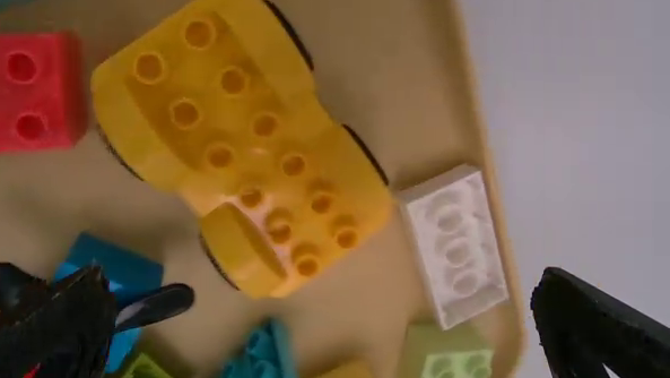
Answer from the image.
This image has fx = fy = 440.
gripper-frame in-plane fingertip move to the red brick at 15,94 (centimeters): 8 to the left, 3 up
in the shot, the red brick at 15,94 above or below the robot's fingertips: above
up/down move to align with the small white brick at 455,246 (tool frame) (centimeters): 5 down
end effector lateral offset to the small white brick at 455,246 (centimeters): 6 to the right
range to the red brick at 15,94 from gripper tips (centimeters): 10
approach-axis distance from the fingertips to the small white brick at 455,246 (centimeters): 7
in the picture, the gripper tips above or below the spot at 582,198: below
